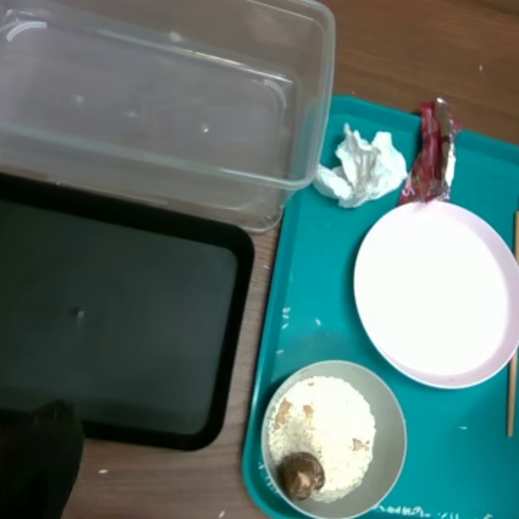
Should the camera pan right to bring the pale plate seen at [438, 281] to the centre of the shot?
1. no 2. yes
2

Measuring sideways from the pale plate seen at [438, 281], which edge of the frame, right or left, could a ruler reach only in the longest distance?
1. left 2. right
1

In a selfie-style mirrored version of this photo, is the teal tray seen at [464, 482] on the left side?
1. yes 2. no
1

